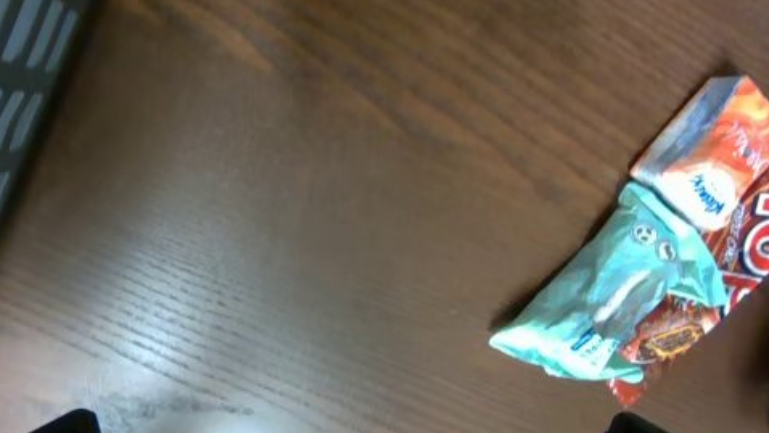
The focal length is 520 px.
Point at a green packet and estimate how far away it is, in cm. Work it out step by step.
Location: (645, 261)
Endpoints: (558, 376), (690, 227)
Span in the image = √((690 − 558)² + (376 − 227)²) = 199 px
Physical span ≈ 11.1 cm
Distance = focal length × physical span ÷ span in the image = 520 × 11.1 ÷ 199 = 29.0 cm
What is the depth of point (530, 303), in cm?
31.9
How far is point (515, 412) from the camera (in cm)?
33.3
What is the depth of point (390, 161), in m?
0.290
